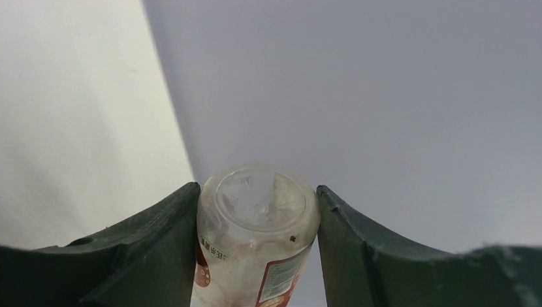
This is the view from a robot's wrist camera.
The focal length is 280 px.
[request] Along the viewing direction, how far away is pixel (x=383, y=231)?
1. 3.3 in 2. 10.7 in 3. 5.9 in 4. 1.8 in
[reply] 1. 3.3 in
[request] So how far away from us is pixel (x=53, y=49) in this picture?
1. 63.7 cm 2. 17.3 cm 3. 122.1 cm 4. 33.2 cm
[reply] 2. 17.3 cm
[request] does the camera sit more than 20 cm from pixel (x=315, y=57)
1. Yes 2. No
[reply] 1. Yes
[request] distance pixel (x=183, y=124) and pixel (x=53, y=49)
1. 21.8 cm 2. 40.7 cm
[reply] 1. 21.8 cm
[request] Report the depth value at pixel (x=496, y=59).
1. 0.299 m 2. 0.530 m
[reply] 1. 0.299 m
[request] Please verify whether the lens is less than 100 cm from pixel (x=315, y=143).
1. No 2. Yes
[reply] 2. Yes
